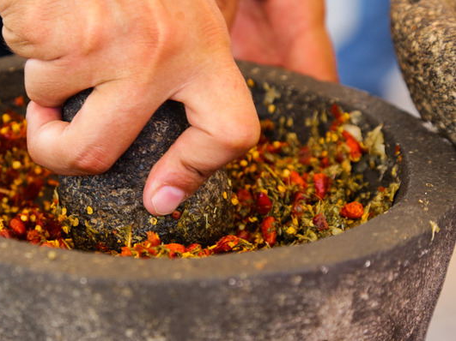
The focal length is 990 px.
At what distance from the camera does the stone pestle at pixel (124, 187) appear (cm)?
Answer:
40.3
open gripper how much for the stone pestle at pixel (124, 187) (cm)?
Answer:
7.0
